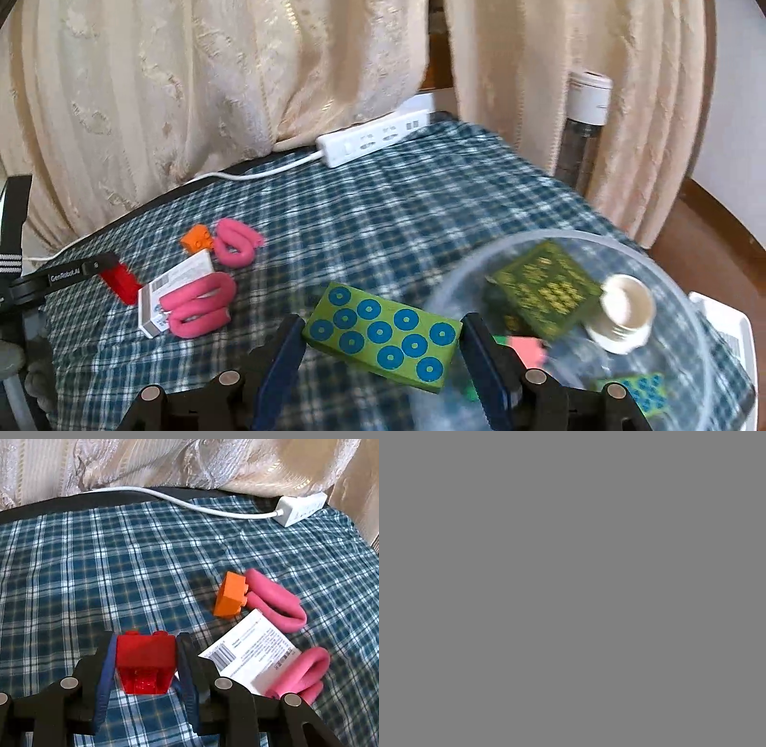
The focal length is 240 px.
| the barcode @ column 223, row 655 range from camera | 0.18 meters |
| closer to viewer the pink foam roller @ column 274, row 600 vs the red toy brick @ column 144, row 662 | the red toy brick |
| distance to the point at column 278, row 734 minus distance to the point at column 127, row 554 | -0.19 meters |
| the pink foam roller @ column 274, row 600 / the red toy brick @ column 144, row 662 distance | 0.17 meters |
